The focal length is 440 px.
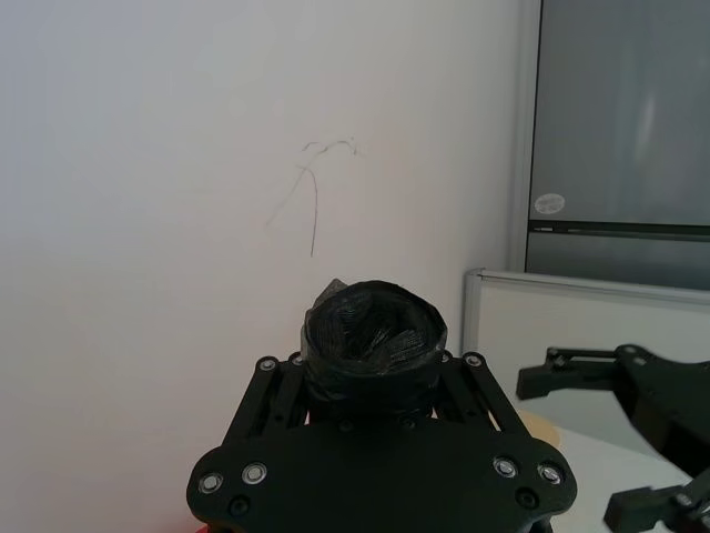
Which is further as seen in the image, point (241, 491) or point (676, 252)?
point (676, 252)

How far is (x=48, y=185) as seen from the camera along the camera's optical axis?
0.31 meters

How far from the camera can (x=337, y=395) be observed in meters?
0.13

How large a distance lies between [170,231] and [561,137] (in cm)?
87.2

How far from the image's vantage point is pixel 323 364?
13.1cm

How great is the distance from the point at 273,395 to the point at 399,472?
0.06 meters

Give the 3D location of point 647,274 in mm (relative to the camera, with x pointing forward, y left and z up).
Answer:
(885, -600, -14)

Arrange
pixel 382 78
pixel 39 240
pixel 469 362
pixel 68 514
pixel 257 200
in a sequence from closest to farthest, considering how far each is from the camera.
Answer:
pixel 469 362
pixel 39 240
pixel 68 514
pixel 257 200
pixel 382 78

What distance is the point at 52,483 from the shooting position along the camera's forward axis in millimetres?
331

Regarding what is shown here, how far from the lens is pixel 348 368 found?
127 mm

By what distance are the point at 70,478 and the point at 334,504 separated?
340mm

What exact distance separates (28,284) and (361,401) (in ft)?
0.95

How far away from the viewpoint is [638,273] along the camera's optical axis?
894 mm

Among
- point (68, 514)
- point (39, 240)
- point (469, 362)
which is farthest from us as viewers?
point (68, 514)

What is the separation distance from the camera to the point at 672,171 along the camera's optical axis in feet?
2.75

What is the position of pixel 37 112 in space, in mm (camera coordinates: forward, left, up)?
(294, 216, 106)

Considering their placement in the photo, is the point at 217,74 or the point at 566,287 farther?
the point at 566,287

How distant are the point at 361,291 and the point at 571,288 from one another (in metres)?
0.73

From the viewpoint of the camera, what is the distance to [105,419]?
0.36m

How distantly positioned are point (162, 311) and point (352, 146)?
302 millimetres

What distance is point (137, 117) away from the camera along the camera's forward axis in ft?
1.13

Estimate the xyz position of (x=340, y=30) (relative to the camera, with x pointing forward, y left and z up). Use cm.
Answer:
(50.3, 1.6, 27.5)

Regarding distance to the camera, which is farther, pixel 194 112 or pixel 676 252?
pixel 676 252
